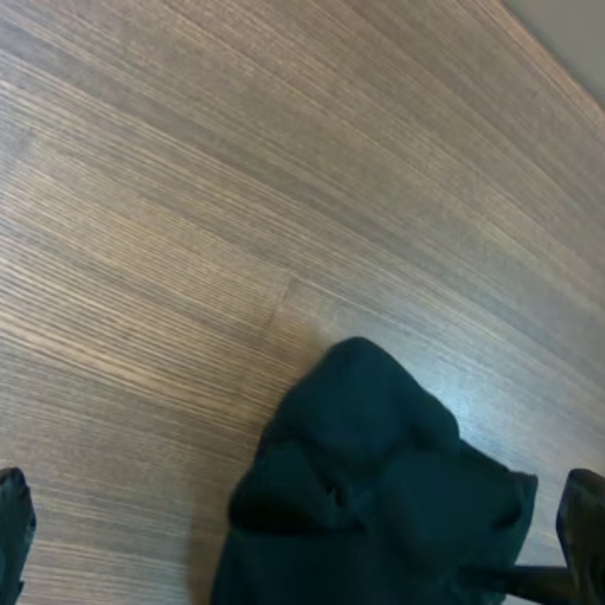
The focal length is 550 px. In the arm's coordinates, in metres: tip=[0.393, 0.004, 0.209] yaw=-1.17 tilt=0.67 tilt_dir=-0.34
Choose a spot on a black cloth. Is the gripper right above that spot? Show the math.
Black cloth: pixel (375, 506)
Where the gripper would land: (101, 369)
Offset right in the image ≈ 0.163 m
Offset up in the image ≈ -0.090 m
Image right, in the arm's axes = (cos(yaw), sin(yaw)) = (cos(-1.17), sin(-1.17)) = (0.390, -0.921)
Image up, in the arm's axes = (-sin(yaw), cos(yaw)) = (0.921, 0.390)
Move = offset right × image right + offset up × image up = 0.163 × (0.390, -0.921) + (-0.090) × (0.921, 0.390) = (-0.019, -0.185) m
New position = tip + move = (0.393, 0.004) + (-0.019, -0.185) = (0.374, -0.181) m
Length of the move = √((-0.019)² + (-0.185)²) = 0.186 m
Lined up (within 0.02 m)? 0.186 ≥ 0.02, so no
